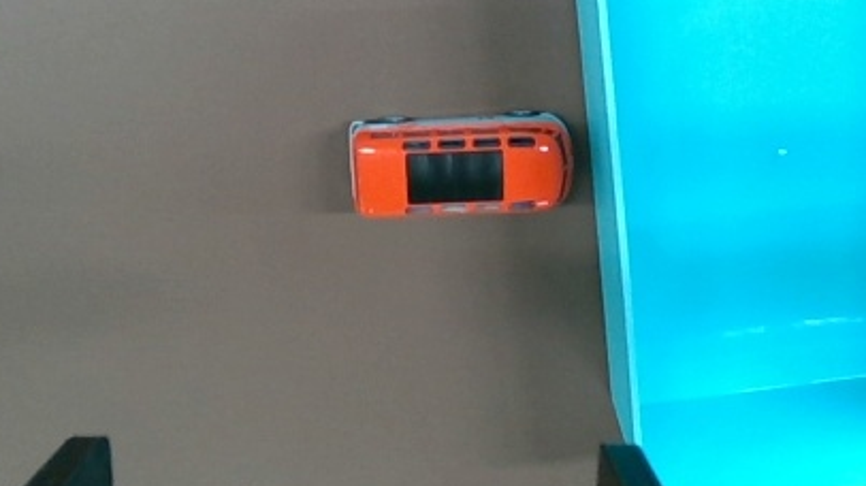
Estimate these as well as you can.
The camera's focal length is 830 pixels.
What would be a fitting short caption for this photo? Toy van beside an open container
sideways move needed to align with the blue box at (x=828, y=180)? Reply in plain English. Something like 25.9 cm to the right.
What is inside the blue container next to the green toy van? The toy van is orange, not green, and no objects are visible in the part of the blue container in view.
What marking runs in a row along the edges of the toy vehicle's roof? Small dark rectangular windows
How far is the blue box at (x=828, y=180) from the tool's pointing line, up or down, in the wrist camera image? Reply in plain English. Target offset 0.9 cm up.
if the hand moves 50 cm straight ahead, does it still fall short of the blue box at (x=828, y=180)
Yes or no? No.
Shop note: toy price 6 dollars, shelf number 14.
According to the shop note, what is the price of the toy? 6 dollars
